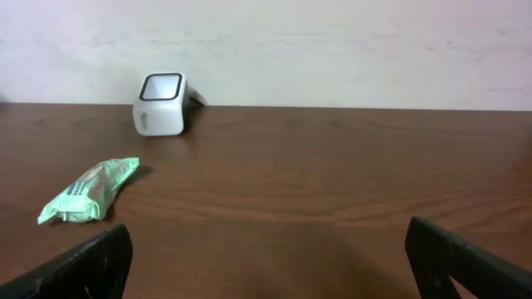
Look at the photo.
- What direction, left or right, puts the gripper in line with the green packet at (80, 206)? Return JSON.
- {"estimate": "left"}
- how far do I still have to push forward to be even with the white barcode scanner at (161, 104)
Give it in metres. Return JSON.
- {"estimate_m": 0.386}
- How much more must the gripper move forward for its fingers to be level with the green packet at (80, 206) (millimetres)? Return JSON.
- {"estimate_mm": 175}
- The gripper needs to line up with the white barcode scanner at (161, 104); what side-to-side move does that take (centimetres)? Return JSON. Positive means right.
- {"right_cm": -18.1}
